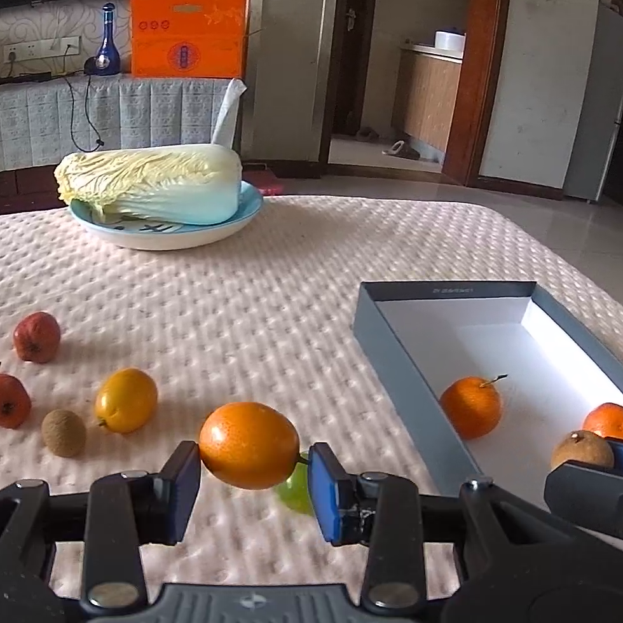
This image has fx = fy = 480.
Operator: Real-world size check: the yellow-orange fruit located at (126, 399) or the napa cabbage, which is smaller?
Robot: yellow-orange fruit
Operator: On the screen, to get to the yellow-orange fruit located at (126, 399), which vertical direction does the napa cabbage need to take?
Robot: down
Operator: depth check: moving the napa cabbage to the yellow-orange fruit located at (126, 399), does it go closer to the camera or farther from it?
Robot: closer
